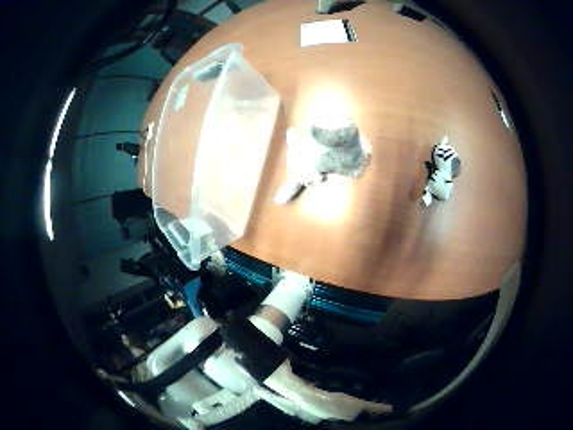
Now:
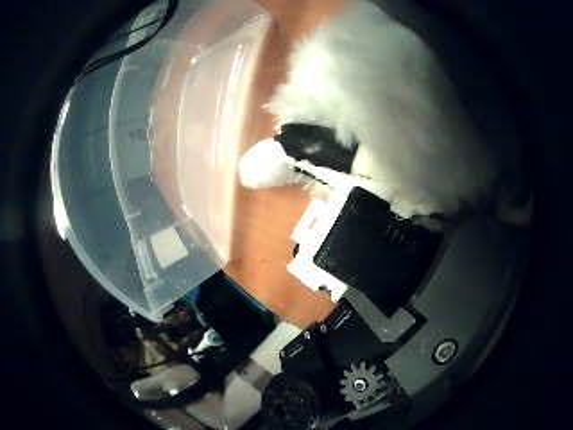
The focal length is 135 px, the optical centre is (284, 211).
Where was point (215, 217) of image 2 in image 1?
[239, 202]
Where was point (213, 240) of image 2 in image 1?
[232, 221]
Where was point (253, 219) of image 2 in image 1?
[267, 195]
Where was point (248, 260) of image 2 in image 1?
[260, 224]
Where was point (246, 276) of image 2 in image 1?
[256, 240]
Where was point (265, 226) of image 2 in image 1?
[274, 197]
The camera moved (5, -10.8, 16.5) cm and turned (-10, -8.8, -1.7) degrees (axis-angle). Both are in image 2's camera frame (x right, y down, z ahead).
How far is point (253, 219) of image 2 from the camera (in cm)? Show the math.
In image 1: (267, 195)
Lens distortion: small
Corrected for the turn = (267, 195) rotated by (10, 8.8, 1.7) degrees = (288, 170)
Disparity in y = 170 - 219 = -49 px
Pixels from centre = 170 - 211 = -41 px
Depth = (focal length * move down - pixels from centre * move ahead) / disparity = (135 * (-10.8) - (-41) * 16.5) / (-49) = (-1458 - (-676.5)) / (-49) = -781.5 / (-49) = 15.9 cm
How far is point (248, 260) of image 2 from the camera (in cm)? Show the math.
In image 1: (260, 224)
Lens distortion: small
Corrected for the turn = (260, 224) rotated by (10, 8.8, 1.7) degrees = (281, 200)
Disparity in y = 200 - 260 = -60 px
Pixels from centre = 200 - 211 = -11 px
Depth = (focal length * move down - pixels from centre * move ahead) / disparity = (135 * (-10.8) - (-11) * 16.5) / (-60) = (-1458 - (-181.5)) / (-60) = -1276.5 / (-60) = 21.3 cm
